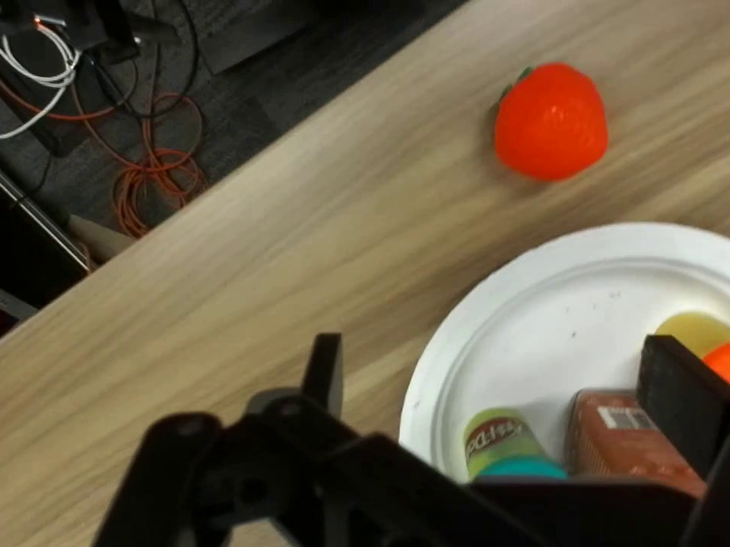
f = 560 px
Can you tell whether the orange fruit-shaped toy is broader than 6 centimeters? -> no
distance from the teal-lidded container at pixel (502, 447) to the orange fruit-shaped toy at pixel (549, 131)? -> 14.5 centimeters
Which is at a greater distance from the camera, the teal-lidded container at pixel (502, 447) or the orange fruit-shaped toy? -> the teal-lidded container
